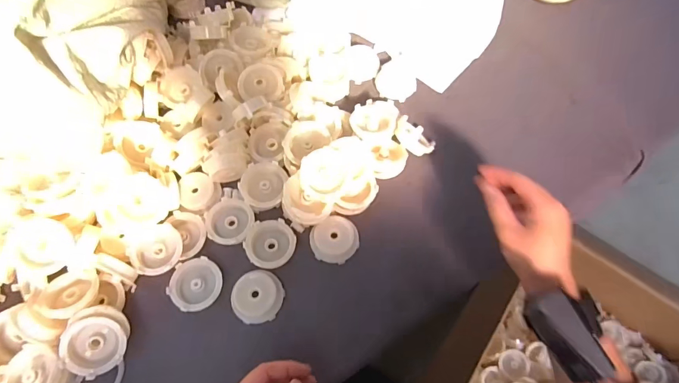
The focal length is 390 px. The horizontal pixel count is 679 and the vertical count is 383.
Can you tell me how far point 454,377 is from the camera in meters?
0.706

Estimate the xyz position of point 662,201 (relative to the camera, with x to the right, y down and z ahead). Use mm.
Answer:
(963, 31, 1166)

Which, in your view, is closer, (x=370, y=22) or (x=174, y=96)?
(x=174, y=96)

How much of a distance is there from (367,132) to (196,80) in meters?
0.219

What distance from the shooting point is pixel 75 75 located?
0.360 m

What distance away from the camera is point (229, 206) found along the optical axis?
1.492 feet

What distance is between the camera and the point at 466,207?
45.4 cm

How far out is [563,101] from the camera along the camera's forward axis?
52.1 centimetres

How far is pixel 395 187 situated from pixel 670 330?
0.703 m

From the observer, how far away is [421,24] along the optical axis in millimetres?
559

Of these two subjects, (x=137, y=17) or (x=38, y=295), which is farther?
(x=137, y=17)

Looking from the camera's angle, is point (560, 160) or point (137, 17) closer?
point (137, 17)

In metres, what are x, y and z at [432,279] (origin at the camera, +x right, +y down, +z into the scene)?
(0.103, 0.098, 0.436)

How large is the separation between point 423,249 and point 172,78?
36.8 cm

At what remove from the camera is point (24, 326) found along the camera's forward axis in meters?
0.367

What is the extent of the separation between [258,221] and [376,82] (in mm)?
251

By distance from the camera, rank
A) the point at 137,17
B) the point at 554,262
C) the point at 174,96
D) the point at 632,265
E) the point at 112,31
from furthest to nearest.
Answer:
the point at 632,265
the point at 174,96
the point at 137,17
the point at 112,31
the point at 554,262

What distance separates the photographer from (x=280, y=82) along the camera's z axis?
0.489 meters

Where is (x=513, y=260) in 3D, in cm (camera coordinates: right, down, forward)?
(15.5, 6.1, 34.9)

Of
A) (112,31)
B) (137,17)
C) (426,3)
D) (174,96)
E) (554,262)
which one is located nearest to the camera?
(554,262)

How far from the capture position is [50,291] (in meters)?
0.399

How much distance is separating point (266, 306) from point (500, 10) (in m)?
0.521

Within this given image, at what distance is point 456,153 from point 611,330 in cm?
67.2
